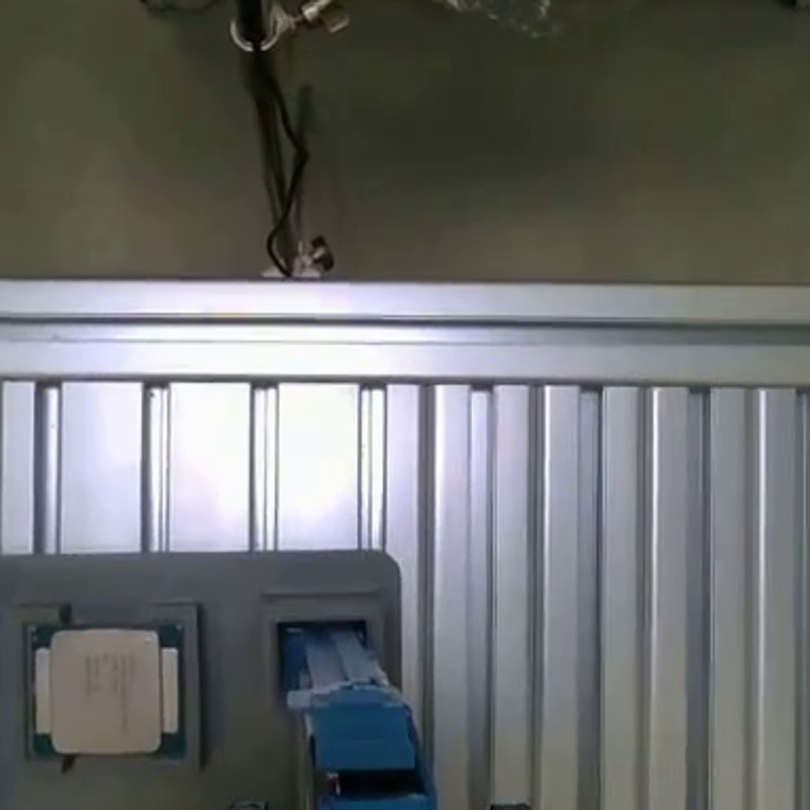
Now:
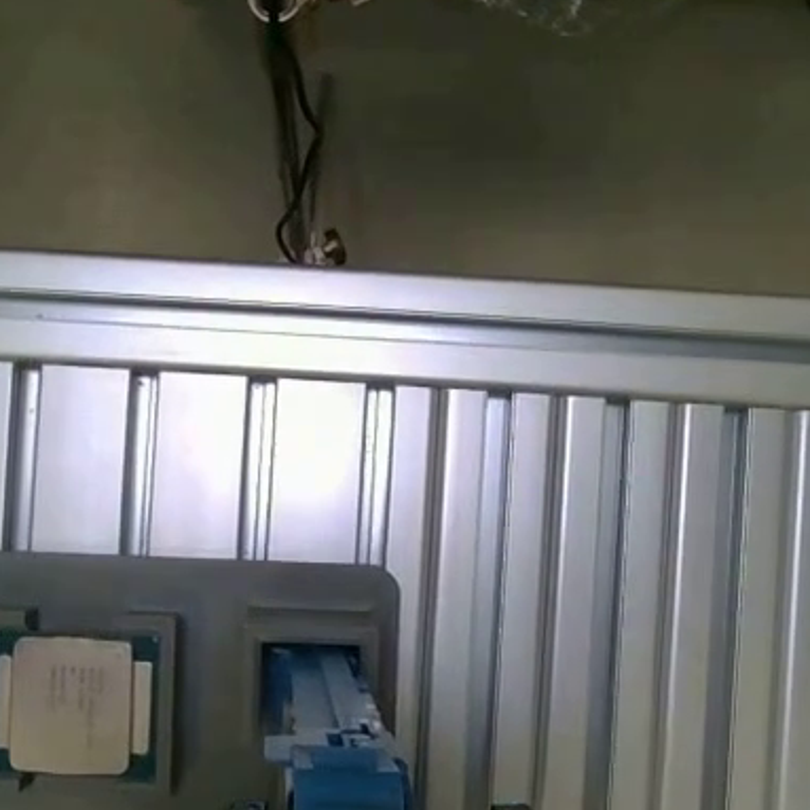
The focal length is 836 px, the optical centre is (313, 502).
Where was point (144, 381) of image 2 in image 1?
[156, 393]
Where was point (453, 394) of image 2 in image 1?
[440, 390]
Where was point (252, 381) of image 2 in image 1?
[255, 387]
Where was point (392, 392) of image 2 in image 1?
[384, 391]
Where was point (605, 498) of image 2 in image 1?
[584, 478]
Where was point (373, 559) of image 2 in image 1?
[374, 545]
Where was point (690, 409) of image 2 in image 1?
[658, 391]
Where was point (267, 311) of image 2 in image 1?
[265, 323]
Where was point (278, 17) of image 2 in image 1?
[259, 47]
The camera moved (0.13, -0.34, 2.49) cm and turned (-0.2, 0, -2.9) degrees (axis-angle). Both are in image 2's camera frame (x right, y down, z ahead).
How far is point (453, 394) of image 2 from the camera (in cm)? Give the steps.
In image 1: (440, 390)
Lens distortion: small
Corrected for the turn = (440, 390) rotated by (0.2, 0, 2.9) degrees = (446, 394)
Shift in x = 446 − 453 = -7 px, too small to triangulate
Depth ≈ 28.0 cm
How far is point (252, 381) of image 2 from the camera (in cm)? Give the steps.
In image 1: (255, 387)
Lens distortion: small
Corrected for the turn = (255, 387) rotated by (0.2, 0, 2.9) degrees = (261, 381)
Shift in x = 261 − 252 = 9 px, too small to triangulate
Depth ≈ 28.1 cm
